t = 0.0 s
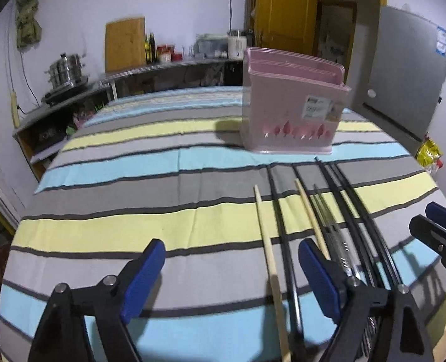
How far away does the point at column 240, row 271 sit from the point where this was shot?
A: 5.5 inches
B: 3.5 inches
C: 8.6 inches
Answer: A
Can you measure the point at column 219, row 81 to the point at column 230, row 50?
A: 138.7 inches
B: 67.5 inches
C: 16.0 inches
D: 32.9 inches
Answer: C
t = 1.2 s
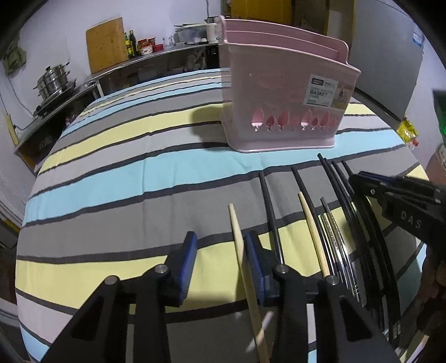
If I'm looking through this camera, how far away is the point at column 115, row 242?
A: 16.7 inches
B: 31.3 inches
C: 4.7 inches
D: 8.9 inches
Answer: C
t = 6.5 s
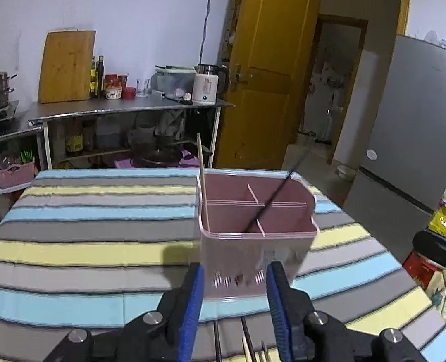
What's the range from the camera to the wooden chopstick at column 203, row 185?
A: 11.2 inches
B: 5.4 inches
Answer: A
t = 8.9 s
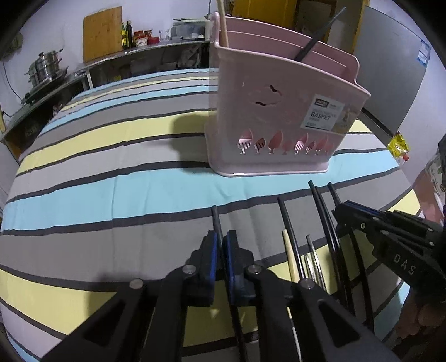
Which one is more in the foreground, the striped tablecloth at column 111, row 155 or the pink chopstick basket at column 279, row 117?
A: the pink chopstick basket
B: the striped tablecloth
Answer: A
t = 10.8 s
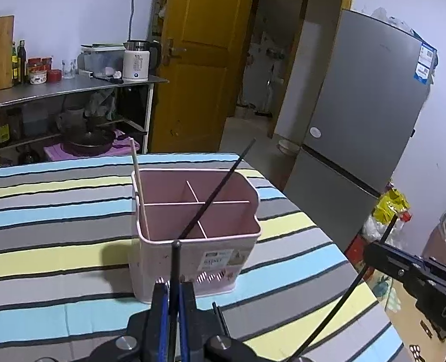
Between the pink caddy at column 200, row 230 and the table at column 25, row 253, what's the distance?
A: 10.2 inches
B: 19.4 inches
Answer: A
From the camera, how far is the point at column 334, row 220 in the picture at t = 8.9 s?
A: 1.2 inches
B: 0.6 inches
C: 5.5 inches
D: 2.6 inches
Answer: C
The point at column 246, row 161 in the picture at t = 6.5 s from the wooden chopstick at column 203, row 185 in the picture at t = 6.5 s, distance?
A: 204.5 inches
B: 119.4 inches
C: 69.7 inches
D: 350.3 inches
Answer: C
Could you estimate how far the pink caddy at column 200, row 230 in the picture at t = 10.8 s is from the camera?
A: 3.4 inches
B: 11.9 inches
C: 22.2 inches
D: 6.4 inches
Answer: B
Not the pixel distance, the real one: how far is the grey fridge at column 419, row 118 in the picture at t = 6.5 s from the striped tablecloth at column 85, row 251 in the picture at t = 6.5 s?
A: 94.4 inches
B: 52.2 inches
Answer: B
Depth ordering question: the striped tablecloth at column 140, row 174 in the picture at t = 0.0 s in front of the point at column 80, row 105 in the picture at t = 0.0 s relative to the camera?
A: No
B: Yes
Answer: B
